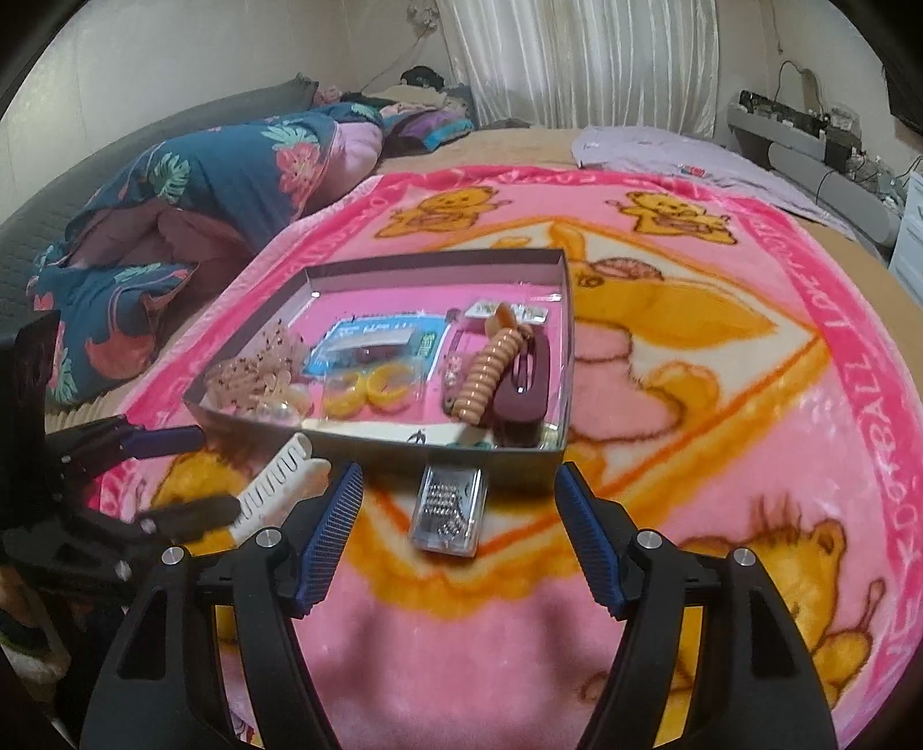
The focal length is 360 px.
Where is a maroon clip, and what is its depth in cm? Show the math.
Position in the image: (520, 399)
Edges: (497, 387), (549, 390)
Size in the image = sqrt((549 - 497)^2 + (390 - 387)^2) = 52 px
Actual size: about 3.0 cm
Depth = focal length * actual size / size in the image = 360 * 3.0 / 52 = 20.8 cm
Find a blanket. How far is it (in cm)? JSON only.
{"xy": [748, 402], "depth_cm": 19.2}
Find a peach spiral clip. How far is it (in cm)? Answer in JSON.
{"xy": [507, 337], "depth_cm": 21.3}
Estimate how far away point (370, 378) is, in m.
0.250
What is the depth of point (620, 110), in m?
1.798
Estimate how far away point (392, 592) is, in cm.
15.2
